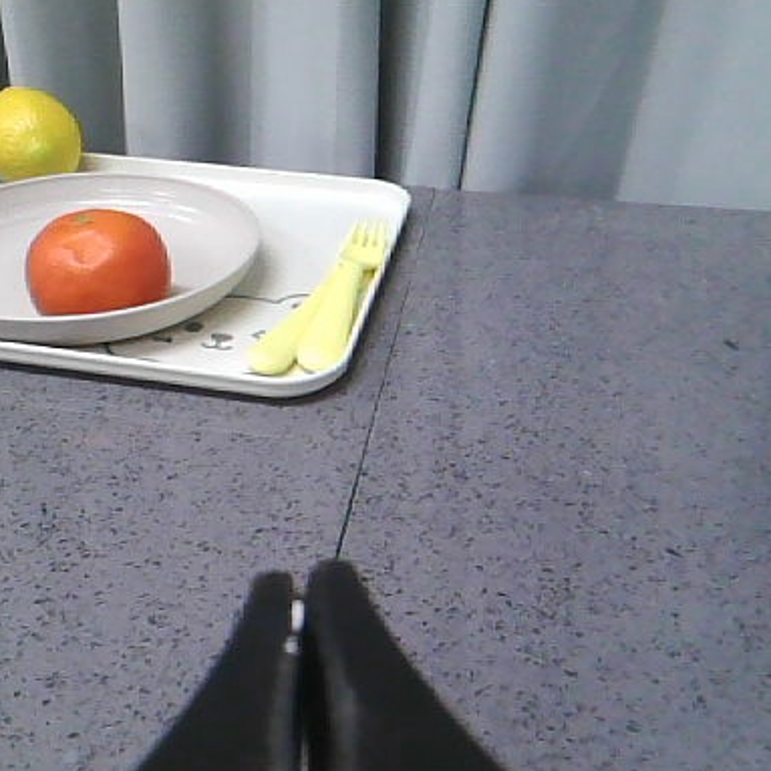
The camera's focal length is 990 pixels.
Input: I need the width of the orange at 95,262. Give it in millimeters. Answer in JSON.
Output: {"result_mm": 69}
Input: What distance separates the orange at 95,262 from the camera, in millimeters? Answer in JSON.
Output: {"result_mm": 471}
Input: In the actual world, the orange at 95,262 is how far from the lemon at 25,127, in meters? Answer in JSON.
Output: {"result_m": 0.215}
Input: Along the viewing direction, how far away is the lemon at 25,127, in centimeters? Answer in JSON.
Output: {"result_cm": 64.1}
